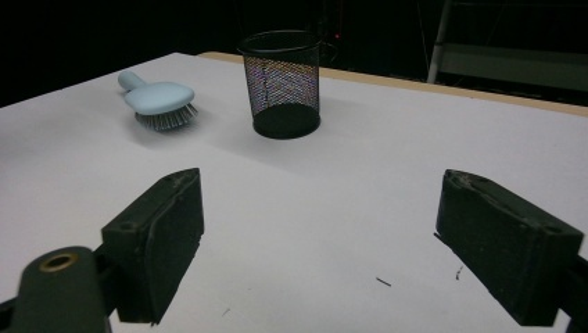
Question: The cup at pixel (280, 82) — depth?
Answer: 0.304 metres

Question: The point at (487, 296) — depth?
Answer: 0.181 metres

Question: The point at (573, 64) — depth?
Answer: 1.273 metres

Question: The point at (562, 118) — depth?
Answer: 0.345 metres

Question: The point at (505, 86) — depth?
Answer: 1.737 metres

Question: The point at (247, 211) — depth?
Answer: 0.251 metres

